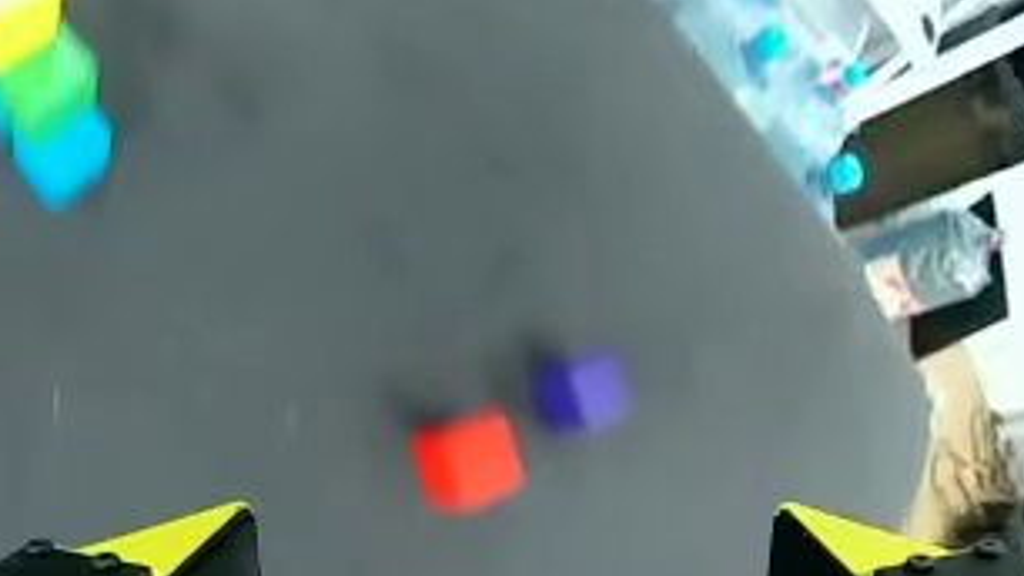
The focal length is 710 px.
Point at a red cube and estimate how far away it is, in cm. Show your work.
Pixel: (470, 467)
Endpoints: (424, 479), (516, 448)
Apparent size = √((516 - 424)² + (479 - 448)²) = 97 px
Actual size ≈ 4.1 cm
Depth = focal length · actual size / apparent size = 710 · 4.1 / 97 = 30.0 cm
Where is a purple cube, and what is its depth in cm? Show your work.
Pixel: (580, 393)
Endpoints: (535, 401), (627, 385)
Apparent size = √((627 - 535)² + (401 - 385)²) = 93 px
Actual size ≈ 4.5 cm
Depth = focal length · actual size / apparent size = 710 · 4.5 / 93 = 34.4 cm
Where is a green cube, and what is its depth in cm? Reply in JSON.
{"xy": [38, 92], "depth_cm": 18.9}
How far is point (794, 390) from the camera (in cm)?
46.3
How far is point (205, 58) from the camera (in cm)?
28.9
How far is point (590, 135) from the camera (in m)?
0.412
